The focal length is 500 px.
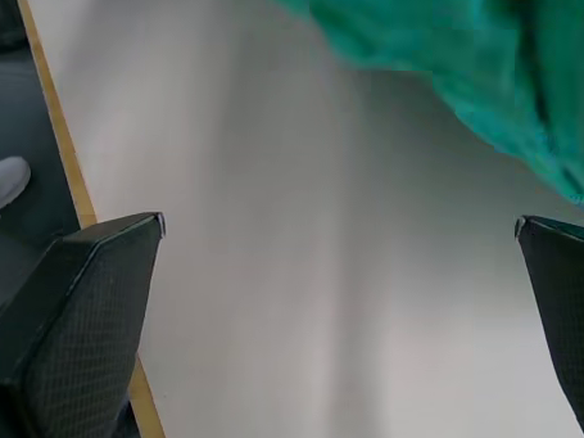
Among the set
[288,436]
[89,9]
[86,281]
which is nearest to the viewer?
[86,281]

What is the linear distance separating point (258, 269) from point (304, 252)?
0.020 m

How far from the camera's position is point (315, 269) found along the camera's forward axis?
0.201m

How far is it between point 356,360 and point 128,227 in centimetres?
12.0

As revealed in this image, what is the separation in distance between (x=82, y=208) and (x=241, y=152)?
7.6cm

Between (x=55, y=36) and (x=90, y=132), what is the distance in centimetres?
8.0

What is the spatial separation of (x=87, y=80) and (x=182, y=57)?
52 mm

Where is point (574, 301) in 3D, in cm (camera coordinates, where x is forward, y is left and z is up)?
(8.0, -4.6, -1.3)

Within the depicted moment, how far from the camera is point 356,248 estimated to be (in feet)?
0.665

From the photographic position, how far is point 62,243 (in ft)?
0.248

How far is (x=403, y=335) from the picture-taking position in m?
0.185

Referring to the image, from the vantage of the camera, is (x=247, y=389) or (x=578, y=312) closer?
(x=578, y=312)

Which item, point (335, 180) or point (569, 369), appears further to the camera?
point (335, 180)

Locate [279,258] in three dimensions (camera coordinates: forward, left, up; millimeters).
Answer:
(205, 5, -16)

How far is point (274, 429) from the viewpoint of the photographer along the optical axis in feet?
0.579

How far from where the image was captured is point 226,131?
240 millimetres

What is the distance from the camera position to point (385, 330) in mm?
187

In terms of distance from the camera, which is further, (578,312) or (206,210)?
(206,210)

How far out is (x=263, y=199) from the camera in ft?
0.716

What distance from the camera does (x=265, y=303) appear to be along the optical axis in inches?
7.75

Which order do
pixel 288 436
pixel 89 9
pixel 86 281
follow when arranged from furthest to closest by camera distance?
pixel 89 9 > pixel 288 436 > pixel 86 281

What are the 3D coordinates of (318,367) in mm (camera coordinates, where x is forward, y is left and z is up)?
(184, -10, -54)
